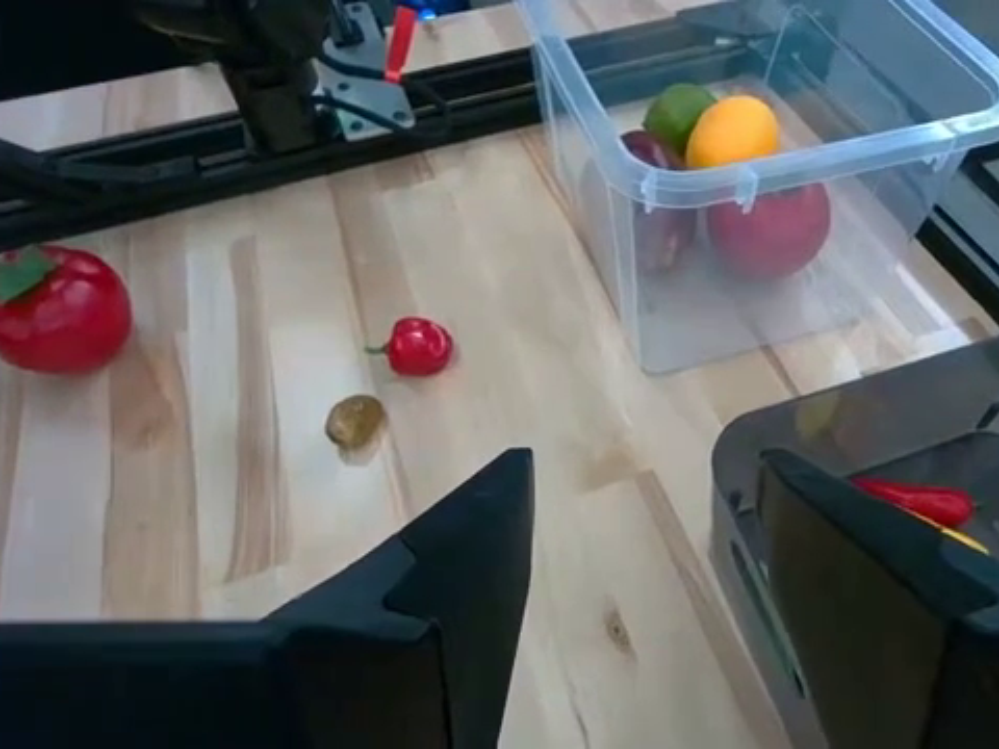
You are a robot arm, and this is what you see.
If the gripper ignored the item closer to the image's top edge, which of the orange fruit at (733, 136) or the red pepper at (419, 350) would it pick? The red pepper.
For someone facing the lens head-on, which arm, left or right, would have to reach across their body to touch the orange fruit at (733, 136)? Right.
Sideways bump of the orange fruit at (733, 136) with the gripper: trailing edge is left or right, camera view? Left.
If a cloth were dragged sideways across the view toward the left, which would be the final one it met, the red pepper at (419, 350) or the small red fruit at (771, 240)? The red pepper.
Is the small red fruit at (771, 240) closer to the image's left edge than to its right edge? No.
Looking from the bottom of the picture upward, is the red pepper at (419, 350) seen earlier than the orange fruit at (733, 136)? Yes.
